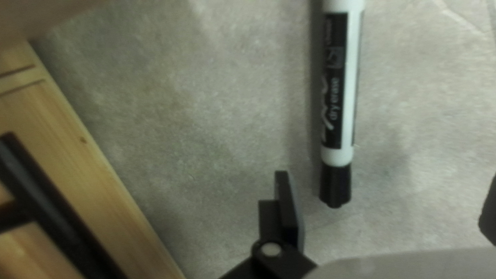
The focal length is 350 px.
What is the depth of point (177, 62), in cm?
18.0
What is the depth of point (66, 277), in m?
0.147
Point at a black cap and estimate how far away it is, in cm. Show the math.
Position in the image: (335, 193)
Edges: (320, 185), (350, 186)
Size in the image = sqrt((350 - 320)^2 + (186 - 185)^2) = 30 px
Physical size: about 1.7 cm
Distance from the camera = focal length * physical size / size in the image = 350 * 1.7 / 30 = 19.8 cm
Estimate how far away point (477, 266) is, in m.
0.082
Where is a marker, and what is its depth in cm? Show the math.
Position in the image: (335, 154)
Edges: (322, 103), (355, 104)
Size in the image = sqrt((355 - 322)^2 + (104 - 103)^2) = 33 px
Physical size: about 1.6 cm
Distance from the camera = focal length * physical size / size in the image = 350 * 1.6 / 33 = 17.0 cm
